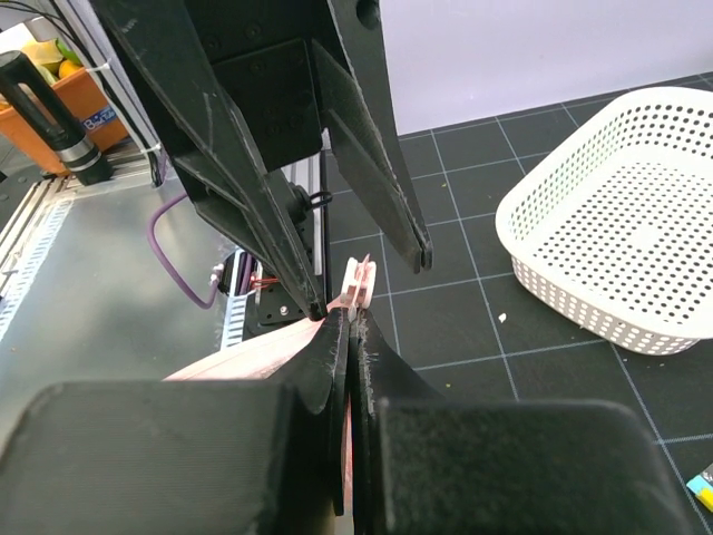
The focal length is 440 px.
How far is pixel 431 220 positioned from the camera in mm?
598

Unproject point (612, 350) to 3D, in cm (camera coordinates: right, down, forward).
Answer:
(25.6, 8.4, 43.5)

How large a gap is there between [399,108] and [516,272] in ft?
1.32

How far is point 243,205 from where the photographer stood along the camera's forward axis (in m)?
0.14

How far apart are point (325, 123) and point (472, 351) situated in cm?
35.3

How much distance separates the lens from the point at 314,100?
6.83 inches

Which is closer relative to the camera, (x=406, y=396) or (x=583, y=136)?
(x=406, y=396)

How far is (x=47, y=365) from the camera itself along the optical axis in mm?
564

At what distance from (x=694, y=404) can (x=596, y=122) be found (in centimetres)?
33.3

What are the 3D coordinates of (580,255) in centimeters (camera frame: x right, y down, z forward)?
(26.0, -1.3, 50.7)

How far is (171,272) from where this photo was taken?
1.408 ft

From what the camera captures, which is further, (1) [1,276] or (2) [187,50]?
(1) [1,276]

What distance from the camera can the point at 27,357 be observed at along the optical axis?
1.901ft

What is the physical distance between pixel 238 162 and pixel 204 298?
0.49 metres

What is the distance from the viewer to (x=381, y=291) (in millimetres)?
538

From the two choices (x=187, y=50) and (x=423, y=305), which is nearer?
(x=187, y=50)

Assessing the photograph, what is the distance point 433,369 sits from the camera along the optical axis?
18.13 inches

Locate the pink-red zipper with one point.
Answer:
(255, 351)
